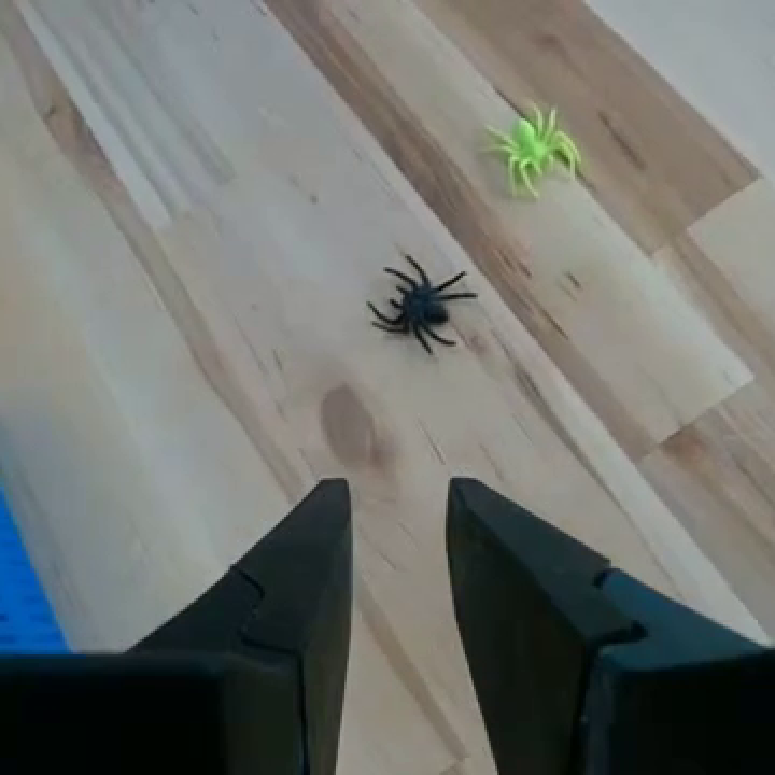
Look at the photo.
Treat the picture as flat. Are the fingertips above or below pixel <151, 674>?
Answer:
above
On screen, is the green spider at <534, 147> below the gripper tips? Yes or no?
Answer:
no
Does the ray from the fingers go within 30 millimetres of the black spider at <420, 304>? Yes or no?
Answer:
yes
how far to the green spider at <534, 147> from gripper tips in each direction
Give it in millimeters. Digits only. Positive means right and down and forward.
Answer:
55, -49, 154
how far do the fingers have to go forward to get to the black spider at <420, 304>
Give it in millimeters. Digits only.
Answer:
133
